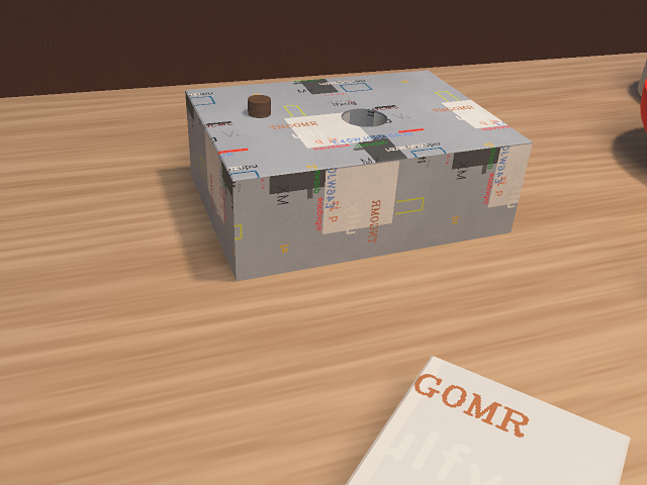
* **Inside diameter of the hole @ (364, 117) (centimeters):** 2
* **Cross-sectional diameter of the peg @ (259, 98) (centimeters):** 1
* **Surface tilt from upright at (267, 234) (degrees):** 0
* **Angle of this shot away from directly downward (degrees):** 57
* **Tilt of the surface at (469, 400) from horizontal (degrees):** 0
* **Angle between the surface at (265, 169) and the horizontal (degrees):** 1
